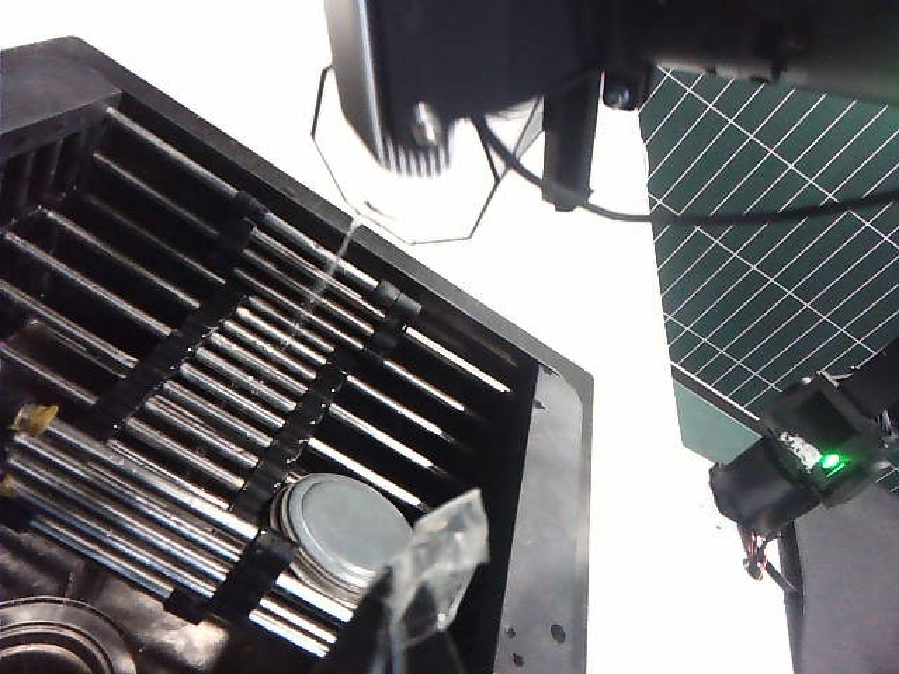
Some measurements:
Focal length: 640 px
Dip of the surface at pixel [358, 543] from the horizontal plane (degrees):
14
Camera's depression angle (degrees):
33
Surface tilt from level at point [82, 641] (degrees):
4
